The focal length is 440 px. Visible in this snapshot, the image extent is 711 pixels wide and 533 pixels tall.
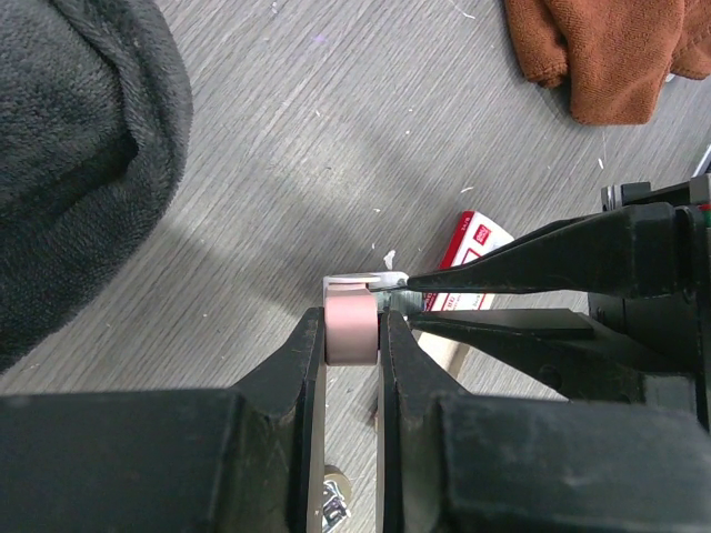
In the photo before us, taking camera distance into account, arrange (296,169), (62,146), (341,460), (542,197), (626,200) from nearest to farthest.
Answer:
(62,146)
(626,200)
(296,169)
(341,460)
(542,197)

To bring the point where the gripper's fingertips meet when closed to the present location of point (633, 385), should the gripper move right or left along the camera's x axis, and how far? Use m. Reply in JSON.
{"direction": "right", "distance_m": 0.073}

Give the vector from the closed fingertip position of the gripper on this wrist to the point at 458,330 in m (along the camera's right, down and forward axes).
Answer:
(0.044, 0.009, 0.030)

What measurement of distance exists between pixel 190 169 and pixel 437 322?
0.405 feet

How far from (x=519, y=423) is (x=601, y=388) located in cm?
10.9

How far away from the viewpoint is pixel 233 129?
18.9 cm

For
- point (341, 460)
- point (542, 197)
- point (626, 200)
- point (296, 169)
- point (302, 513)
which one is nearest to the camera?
point (302, 513)

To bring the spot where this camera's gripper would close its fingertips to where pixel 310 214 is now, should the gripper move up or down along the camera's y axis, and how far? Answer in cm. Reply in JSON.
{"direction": "up", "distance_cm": 4.3}

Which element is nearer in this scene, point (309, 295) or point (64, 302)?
point (64, 302)

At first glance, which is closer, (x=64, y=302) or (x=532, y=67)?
(x=64, y=302)

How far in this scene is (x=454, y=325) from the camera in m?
0.18

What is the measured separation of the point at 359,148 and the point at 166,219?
0.319ft

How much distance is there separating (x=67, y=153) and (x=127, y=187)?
0.051ft

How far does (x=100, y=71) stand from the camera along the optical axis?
110 millimetres

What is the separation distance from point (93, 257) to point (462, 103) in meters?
0.20

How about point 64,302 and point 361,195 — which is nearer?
point 64,302

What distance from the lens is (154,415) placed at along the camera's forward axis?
34mm

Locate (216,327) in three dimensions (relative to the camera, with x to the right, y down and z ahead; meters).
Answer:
(-0.062, 0.026, 0.194)

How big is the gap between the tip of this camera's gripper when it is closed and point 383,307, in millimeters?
56

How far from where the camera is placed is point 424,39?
0.23 meters

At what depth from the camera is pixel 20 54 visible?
9.3cm

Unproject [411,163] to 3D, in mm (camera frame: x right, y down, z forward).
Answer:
(30, -56, 233)

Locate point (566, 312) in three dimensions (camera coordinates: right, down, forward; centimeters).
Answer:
(8.7, 1.8, 17.9)

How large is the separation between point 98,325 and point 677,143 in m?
0.42

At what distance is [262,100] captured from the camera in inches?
7.60

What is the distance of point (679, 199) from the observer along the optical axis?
134mm

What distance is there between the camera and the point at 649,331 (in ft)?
0.42
